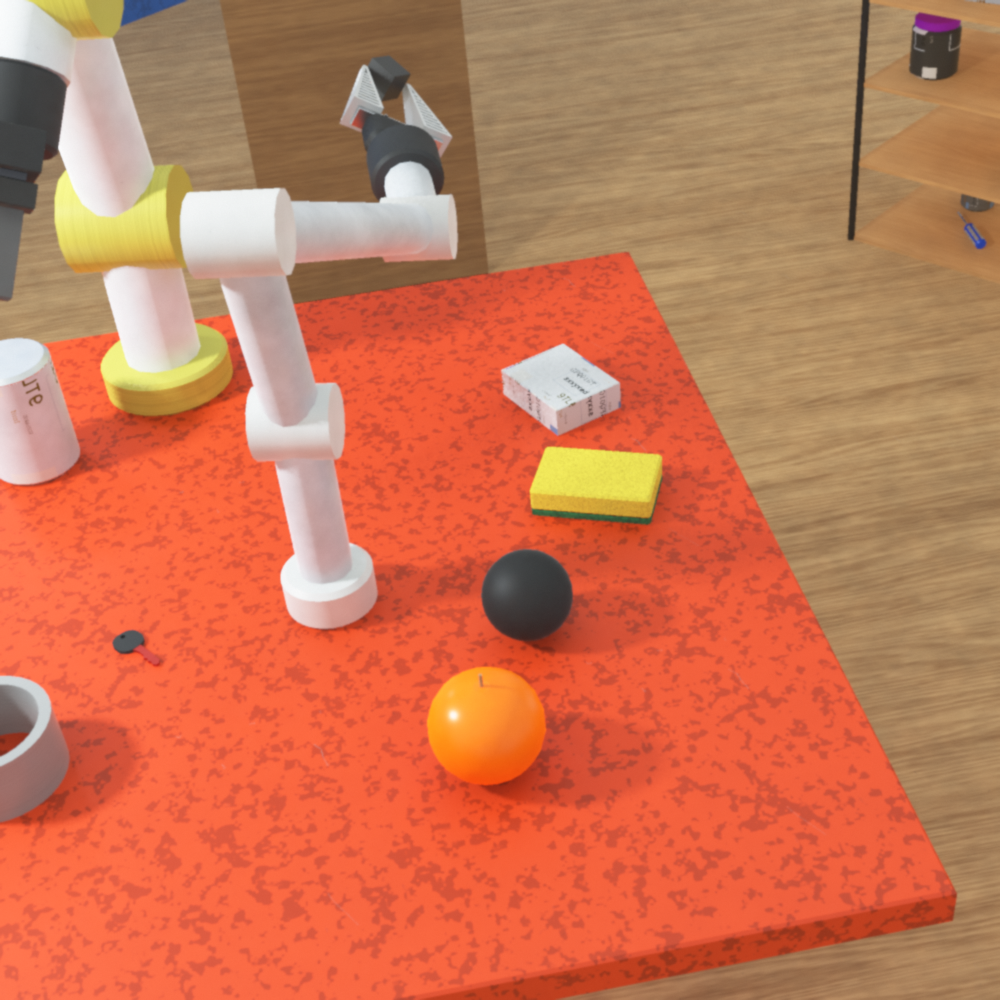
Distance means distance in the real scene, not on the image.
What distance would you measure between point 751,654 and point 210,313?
1915 millimetres

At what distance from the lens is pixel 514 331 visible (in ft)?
4.71

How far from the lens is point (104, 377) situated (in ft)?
4.51

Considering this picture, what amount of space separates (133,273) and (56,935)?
611mm

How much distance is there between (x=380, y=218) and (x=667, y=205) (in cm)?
195.2

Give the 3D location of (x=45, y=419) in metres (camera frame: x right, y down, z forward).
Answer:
(-0.388, -0.069, 1.267)

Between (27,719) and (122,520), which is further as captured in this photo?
(122,520)

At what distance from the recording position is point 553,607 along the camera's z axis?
3.442 feet

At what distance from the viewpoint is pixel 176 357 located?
4.474 feet

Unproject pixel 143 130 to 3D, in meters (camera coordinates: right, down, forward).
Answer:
(-0.840, -0.871, 3.497)

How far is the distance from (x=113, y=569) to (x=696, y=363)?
1473 mm

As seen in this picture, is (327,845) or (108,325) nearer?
(327,845)

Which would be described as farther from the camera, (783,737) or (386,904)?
(783,737)

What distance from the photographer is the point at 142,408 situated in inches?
53.62

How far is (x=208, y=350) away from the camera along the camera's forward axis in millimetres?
1389

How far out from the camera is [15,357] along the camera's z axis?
125.9 centimetres

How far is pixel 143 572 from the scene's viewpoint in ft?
3.90

